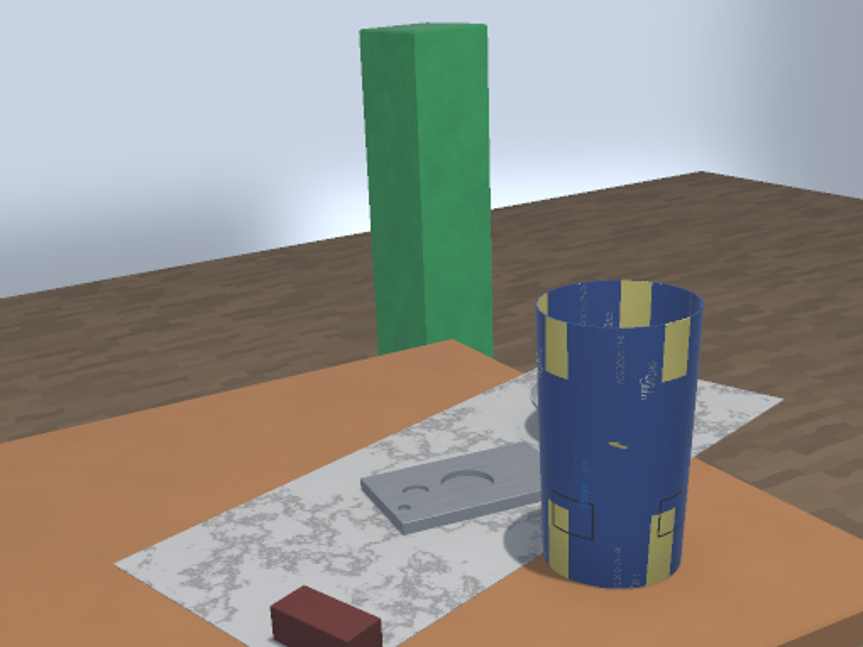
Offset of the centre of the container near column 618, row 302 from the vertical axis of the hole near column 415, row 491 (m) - 0.159 m
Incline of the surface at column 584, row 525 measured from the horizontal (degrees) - 88 degrees
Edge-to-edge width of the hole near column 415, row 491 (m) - 0.020 m
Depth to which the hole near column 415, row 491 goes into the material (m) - 0.003 m
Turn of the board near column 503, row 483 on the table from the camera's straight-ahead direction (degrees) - 66 degrees
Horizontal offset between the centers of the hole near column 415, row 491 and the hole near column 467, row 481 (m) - 0.042 m
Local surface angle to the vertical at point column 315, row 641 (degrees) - 0 degrees
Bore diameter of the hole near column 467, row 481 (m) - 0.042 m
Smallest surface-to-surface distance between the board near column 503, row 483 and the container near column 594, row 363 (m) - 0.042 m
